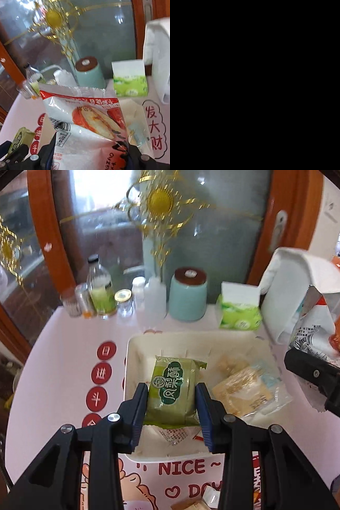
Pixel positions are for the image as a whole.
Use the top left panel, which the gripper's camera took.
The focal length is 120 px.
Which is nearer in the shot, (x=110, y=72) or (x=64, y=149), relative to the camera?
(x=64, y=149)

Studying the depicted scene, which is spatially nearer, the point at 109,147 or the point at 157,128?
the point at 109,147

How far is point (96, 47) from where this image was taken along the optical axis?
0.476 meters

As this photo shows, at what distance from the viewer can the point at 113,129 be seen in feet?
0.313

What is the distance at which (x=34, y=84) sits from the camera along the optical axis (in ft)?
1.656

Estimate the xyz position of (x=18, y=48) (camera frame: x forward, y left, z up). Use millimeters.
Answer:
(491, 317, 190)

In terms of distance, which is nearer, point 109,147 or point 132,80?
point 109,147

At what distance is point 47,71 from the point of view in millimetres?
557

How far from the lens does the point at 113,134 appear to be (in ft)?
0.298

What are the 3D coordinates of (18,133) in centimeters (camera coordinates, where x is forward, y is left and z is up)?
(16.6, 11.6, -7.8)

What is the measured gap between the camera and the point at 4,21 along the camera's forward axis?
0.388 metres

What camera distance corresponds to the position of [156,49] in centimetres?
32.8

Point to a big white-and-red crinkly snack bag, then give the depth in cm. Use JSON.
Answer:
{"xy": [86, 140], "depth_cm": 8.5}

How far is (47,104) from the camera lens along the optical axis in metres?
0.097

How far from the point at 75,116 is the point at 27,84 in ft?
1.685

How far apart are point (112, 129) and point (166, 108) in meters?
0.372

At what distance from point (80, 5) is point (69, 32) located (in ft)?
0.387

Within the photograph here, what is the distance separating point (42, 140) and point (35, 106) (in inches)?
10.68
